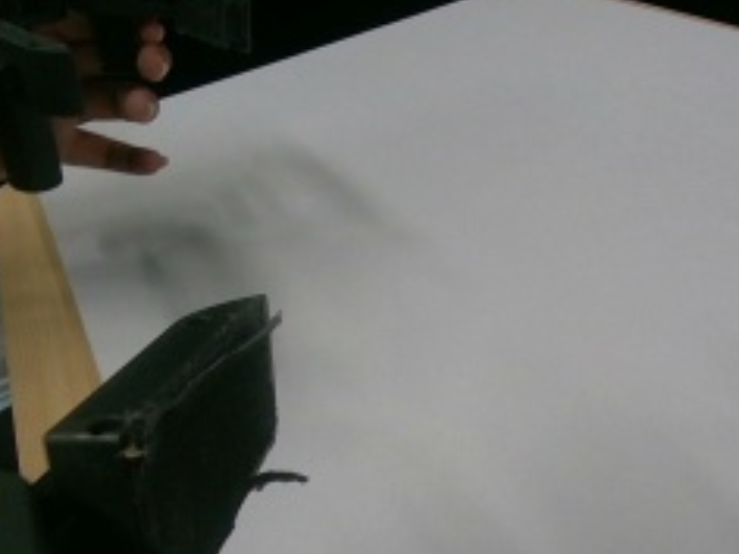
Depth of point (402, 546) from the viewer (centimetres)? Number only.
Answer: 22.1
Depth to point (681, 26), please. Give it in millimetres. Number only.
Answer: 526
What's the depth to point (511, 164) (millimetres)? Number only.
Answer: 407
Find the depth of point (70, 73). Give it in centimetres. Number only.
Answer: 23.9
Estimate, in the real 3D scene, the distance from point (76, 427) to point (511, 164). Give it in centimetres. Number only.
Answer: 36.9
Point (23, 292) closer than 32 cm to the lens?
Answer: No
